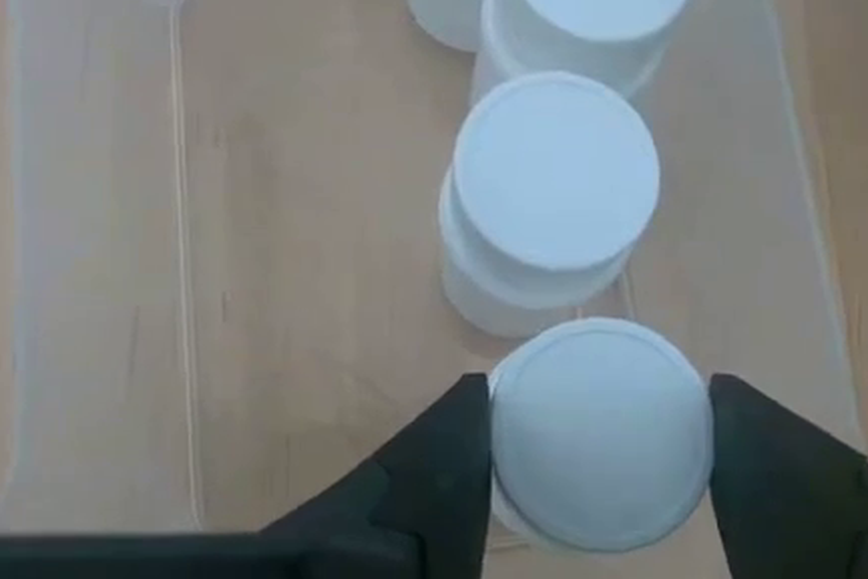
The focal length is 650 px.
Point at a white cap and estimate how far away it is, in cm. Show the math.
Pixel: (601, 407)
Opposite edges: (599, 318), (605, 551)
Apparent size = √((605 - 599)² + (551 - 318)²) = 233 px
True size ≈ 3.3 cm
Distance = focal length × true size / apparent size = 650 × 3.3 / 233 = 9.2 cm
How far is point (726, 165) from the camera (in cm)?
18.8
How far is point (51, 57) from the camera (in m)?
0.171
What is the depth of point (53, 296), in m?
0.161
